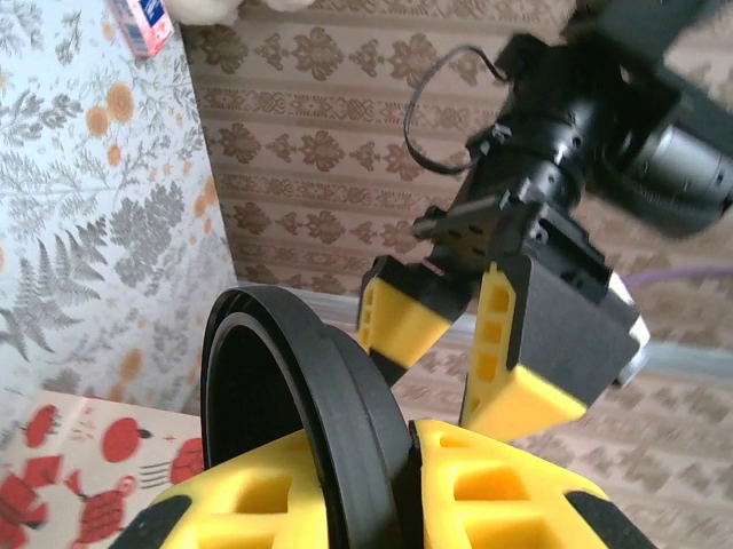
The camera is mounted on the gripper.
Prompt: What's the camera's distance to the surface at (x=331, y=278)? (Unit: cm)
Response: 86.2 centimetres from the camera.

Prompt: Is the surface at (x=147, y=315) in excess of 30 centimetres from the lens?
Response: yep

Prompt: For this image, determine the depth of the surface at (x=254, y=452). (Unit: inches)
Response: That's 3.1 inches.

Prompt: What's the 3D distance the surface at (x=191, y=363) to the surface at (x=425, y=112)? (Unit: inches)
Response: I get 20.3 inches.

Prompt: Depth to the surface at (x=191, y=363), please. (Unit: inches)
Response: Looks like 27.4 inches.

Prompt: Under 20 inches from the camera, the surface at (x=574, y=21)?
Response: yep

